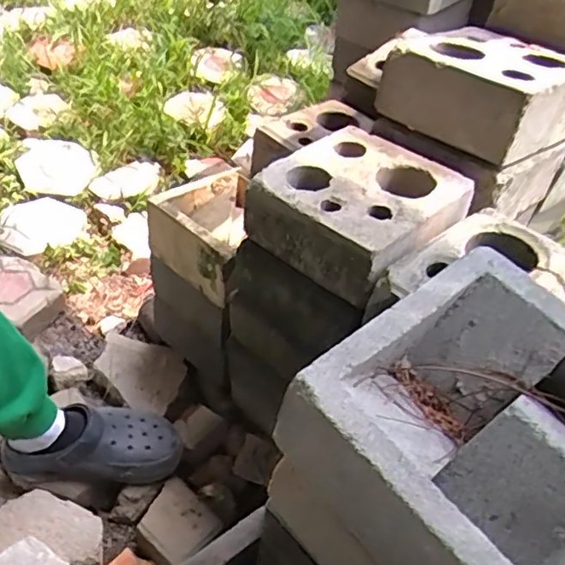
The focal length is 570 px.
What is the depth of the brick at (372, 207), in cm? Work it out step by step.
Edge pixels: (245, 230), (472, 182)
True size ≈ 28.4 cm
Apparent size = √((472 − 245)² + (230 − 182)²) = 232 px
Depth = focal length × true size ÷ apparent size = 570 × 28.4 ÷ 232 = 69.8 cm
